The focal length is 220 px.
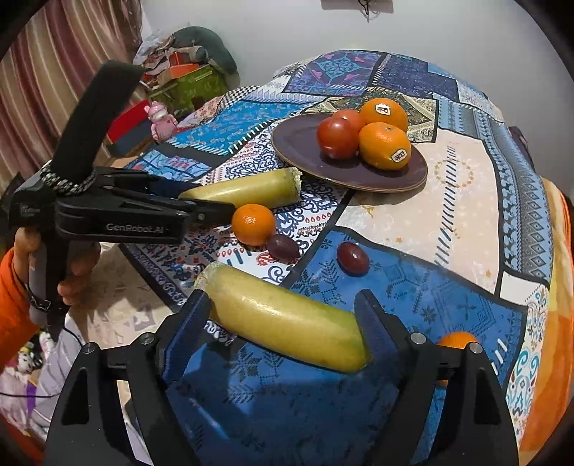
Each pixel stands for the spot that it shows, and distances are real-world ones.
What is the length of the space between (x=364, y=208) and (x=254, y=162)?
0.472 feet

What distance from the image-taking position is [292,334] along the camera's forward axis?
108mm

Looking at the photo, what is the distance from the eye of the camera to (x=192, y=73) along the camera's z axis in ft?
3.633

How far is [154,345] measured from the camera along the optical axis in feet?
0.218

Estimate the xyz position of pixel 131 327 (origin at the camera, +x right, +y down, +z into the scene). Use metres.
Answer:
(-0.106, 0.064, 0.123)

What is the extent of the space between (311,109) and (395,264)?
334 mm

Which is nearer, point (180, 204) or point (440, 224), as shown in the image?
point (180, 204)

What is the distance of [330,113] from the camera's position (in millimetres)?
301

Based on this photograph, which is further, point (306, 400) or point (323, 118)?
point (323, 118)

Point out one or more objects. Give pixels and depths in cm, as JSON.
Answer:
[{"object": "pink toy", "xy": [161, 118], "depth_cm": 78.8}, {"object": "dark purple plate", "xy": [298, 143], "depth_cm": 25.4}, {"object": "patchwork cloth", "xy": [466, 201], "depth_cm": 17.1}]

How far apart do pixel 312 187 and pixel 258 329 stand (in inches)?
5.99

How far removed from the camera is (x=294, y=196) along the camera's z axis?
0.190 m

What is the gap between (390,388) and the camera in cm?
10.2

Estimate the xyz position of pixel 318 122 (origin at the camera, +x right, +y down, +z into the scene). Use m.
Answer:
(0.055, -0.168, 0.288)

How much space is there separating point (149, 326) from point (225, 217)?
0.103m

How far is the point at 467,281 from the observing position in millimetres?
129

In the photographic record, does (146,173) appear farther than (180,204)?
Yes

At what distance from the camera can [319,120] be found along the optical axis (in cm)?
29.0
